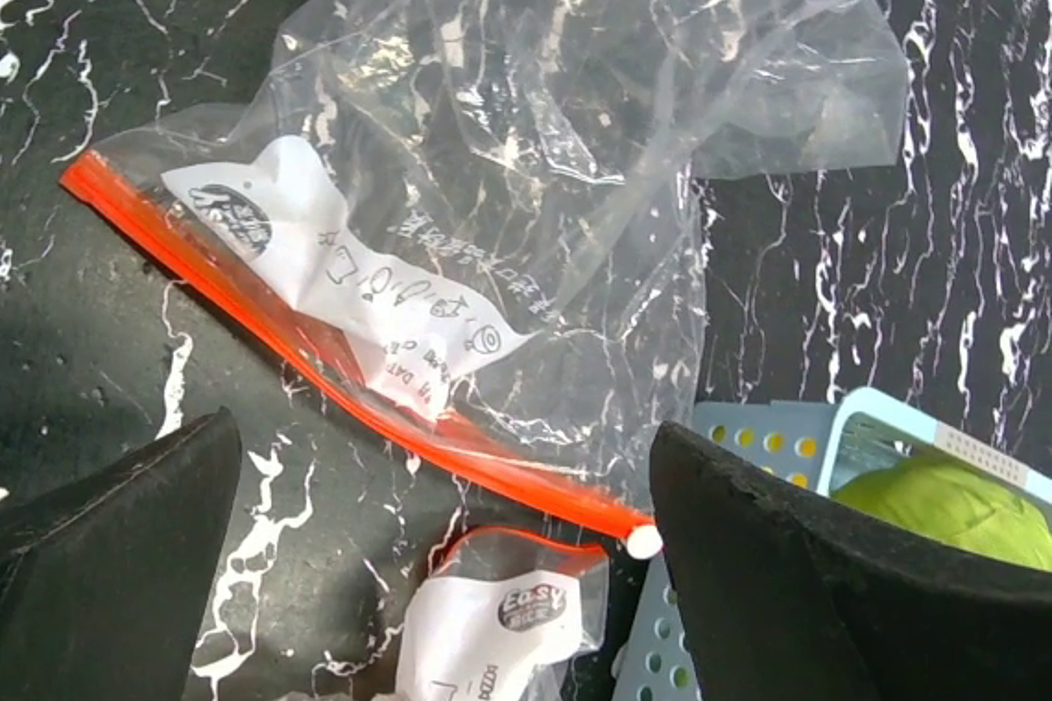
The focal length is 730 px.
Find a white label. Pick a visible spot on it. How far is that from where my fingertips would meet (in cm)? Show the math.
Where the fingertips would meet: at (439, 434), depth: about 14.9 cm
White label: at (418, 329), depth: about 24.3 cm
Ahead = object depth - fingertip depth = 24.3 - 14.9 = 9.4 cm
Right of the fingertips: about -0.8 cm
Down from the fingertips: about -2.3 cm
Distance = sqrt(ahead^2 + right^2 + down^2) = sqrt(9.4^2 + (-0.8)^2 + (-2.3)^2) = 9.7 cm
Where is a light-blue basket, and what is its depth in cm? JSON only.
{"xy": [816, 443], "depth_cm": 27.4}
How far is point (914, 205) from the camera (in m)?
0.427
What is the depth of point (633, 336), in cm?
33.2
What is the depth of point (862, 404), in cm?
27.5
